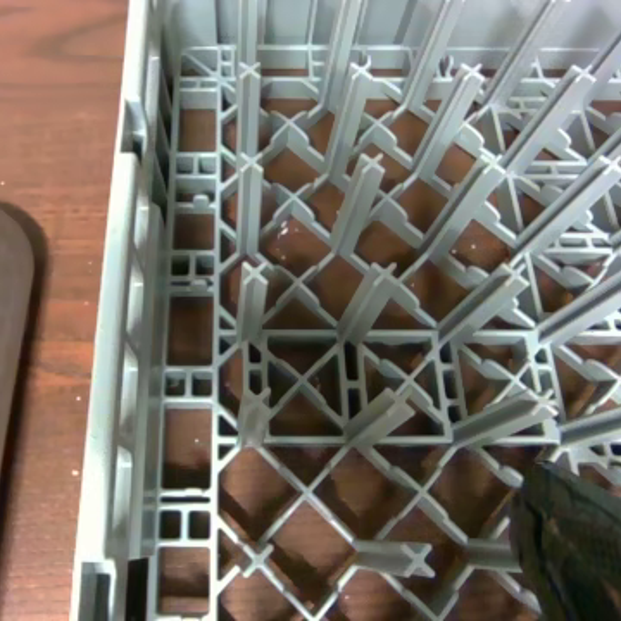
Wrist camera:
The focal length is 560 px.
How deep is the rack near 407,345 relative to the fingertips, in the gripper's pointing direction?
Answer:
18.9 cm
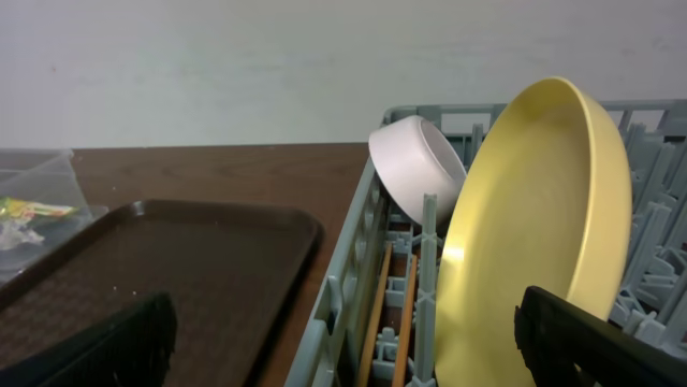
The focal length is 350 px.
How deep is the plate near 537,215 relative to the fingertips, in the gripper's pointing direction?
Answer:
11.4 cm
